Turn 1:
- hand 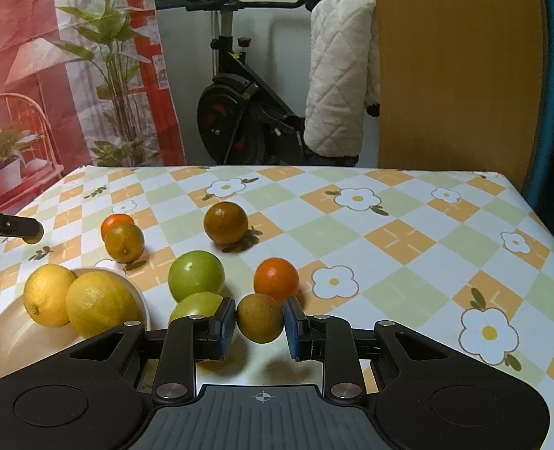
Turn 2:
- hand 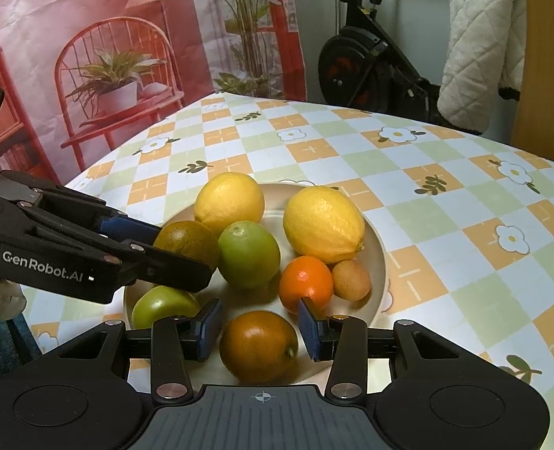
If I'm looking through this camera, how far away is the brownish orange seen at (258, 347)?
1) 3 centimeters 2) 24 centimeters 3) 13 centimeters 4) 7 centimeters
3
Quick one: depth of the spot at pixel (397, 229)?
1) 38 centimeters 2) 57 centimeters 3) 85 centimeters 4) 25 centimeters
4
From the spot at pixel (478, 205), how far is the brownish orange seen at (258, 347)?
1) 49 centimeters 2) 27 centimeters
2
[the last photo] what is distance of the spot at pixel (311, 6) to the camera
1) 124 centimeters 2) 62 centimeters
1
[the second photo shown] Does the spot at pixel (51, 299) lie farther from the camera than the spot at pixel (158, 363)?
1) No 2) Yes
2
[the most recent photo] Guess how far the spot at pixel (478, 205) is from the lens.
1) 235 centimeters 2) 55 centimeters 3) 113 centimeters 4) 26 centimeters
4
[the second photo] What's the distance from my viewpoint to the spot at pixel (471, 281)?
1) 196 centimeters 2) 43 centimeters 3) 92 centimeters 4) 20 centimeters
4
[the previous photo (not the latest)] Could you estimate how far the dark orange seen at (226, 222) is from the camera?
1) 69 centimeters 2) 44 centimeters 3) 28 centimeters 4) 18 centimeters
3
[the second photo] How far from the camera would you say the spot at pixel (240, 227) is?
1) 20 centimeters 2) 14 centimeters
1
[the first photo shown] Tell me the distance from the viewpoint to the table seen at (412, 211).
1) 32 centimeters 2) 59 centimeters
1
